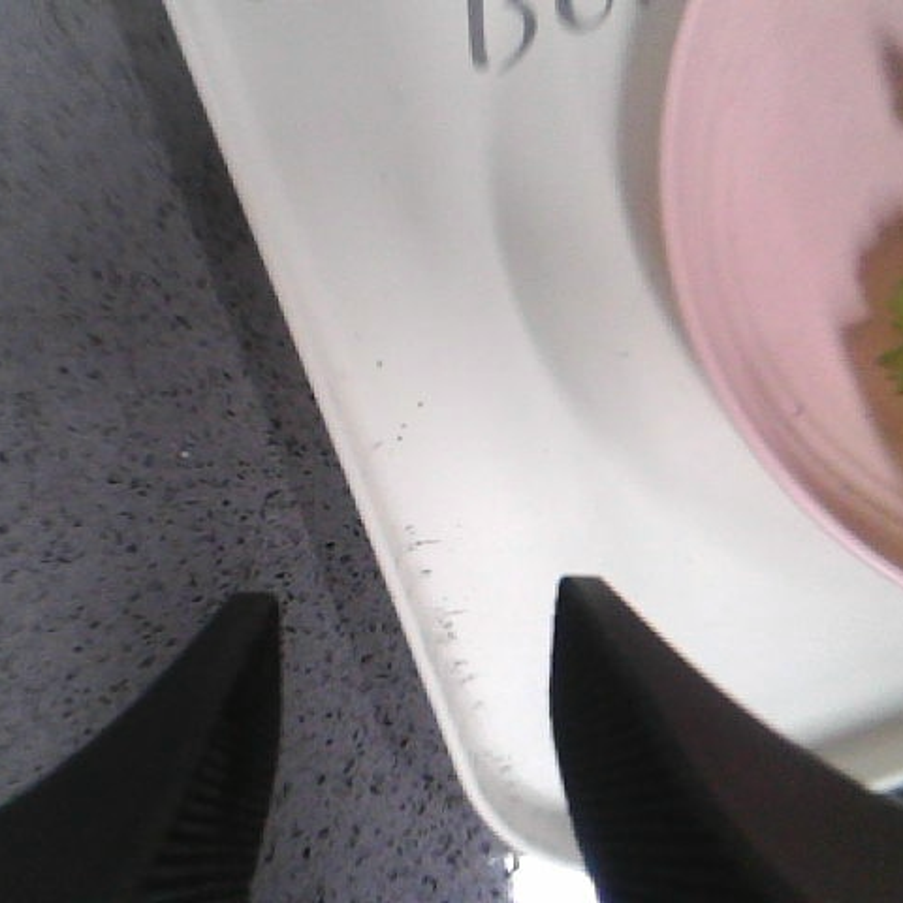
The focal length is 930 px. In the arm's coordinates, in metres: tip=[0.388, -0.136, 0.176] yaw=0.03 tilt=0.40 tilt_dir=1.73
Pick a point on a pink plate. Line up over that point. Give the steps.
Pink plate: at (811, 192)
Spot straight below the gripper: (429, 544)
Error right in the image ≈ 0.085 m
Error up in the image ≈ 0.081 m
Image right, in the arm's axes = (cos(yaw), sin(yaw)) = (cos(0.03), sin(0.03)) = (1.000, 0.030)
Image up, in the arm's axes = (-sin(yaw), cos(yaw)) = (-0.030, 1.000)
Move = error right × image right + error up × image up = 0.085 × (1.000, 0.030) + 0.081 × (-0.030, 1.000) = (0.083, 0.084) m
Target = tip + move = (0.388, -0.136) + (0.083, 0.084) = (0.471, -0.052) m
Distance to move = √(0.083² + 0.084²) = 0.118 m
Lined up already (within 0.02 m)? 0.118 ≥ 0.02, so no
